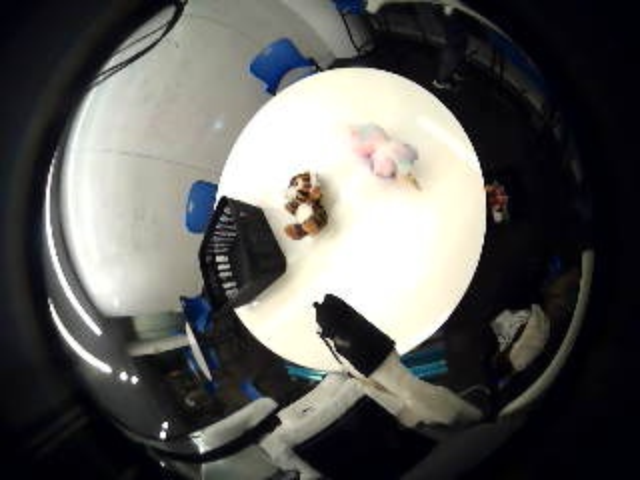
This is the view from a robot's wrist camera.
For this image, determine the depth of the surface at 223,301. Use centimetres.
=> 51.7 cm
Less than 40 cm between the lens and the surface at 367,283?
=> yes
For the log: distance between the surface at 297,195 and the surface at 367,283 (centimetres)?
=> 24.1 cm
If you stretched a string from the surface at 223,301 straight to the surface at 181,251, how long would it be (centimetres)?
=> 262.6 cm
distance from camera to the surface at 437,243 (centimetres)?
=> 23.0 cm
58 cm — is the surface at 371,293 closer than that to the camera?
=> yes
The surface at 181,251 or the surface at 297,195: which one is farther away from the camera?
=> the surface at 181,251
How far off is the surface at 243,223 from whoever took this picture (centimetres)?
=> 37.1 cm
